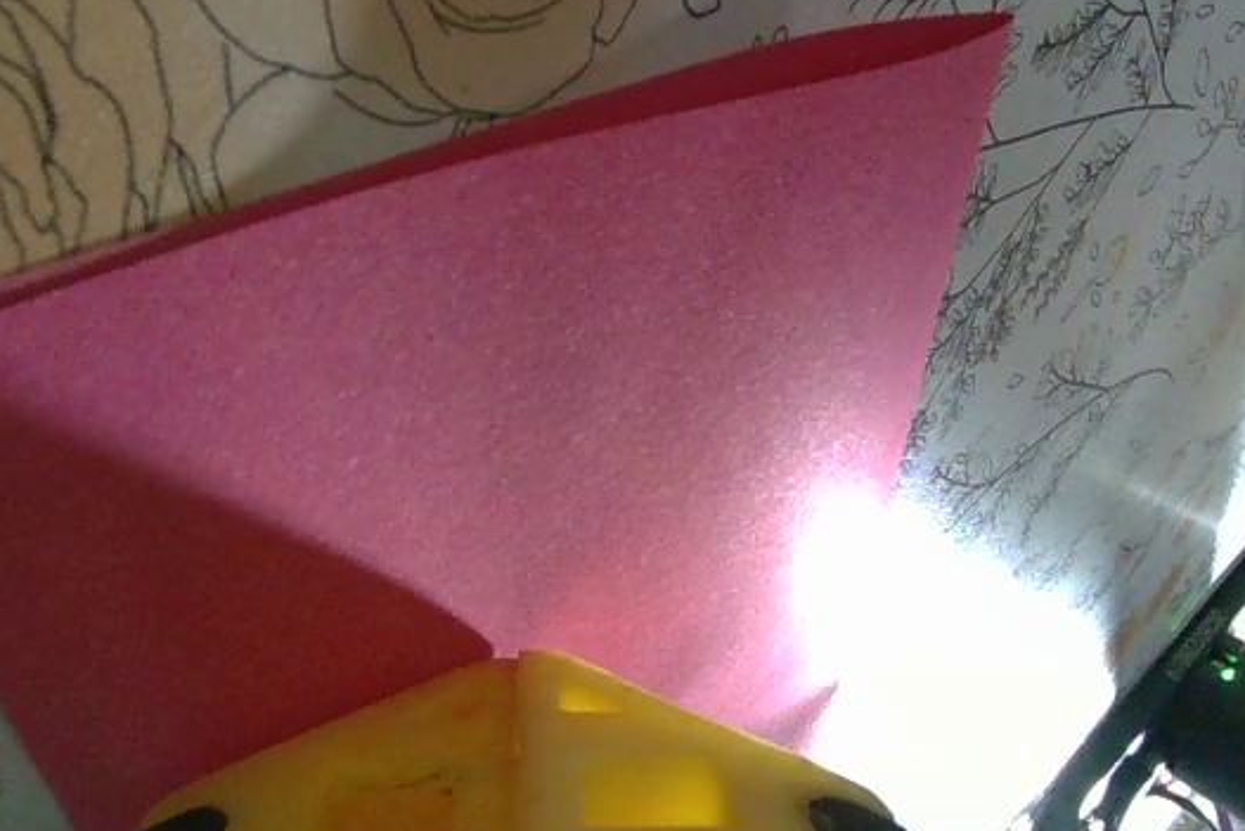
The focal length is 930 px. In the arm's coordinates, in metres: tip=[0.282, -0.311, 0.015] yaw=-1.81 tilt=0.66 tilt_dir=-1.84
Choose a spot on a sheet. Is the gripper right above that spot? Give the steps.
Sheet: pixel (514, 342)
Going straight down, the gripper lands at: (508, 696)
Gap right in the image ≈ -0.003 m
Gap up in the image ≈ 0.042 m
Image right, in the arm's axes = (cos(yaw), sin(yaw)) = (cos(-1.81), sin(-1.81)) = (-0.237, -0.972)
Image up, in the arm's axes = (-sin(yaw), cos(yaw)) = (0.972, -0.237)
Move = gap right · image right + gap up · image up = -0.003 · (-0.237, -0.972) + 0.042 · (0.972, -0.237) = (0.042, -0.007) m
New position = tip + move = (0.282, -0.311) + (0.042, -0.007) = (0.324, -0.318) m
Length of the move = √(0.042² + (-0.007)²) = 0.043 m
Lined up (within 0.02 m)? 0.043 ≥ 0.02, so no
